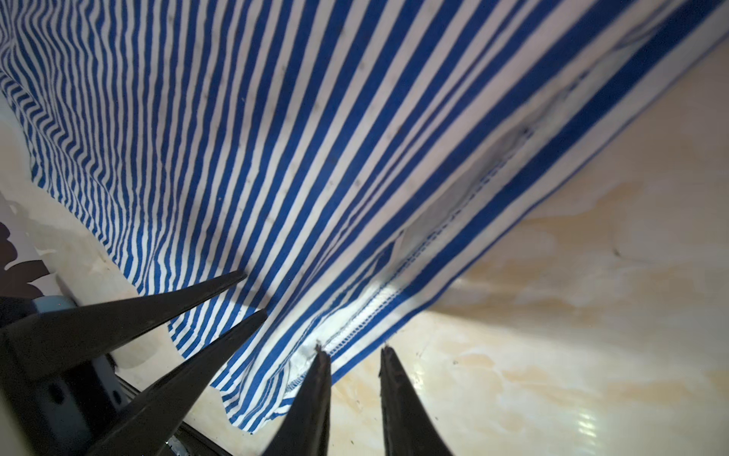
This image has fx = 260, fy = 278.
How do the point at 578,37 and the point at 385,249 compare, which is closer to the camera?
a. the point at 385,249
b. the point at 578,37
b
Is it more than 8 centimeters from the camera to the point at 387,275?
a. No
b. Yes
b
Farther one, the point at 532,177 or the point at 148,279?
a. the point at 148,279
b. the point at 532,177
a
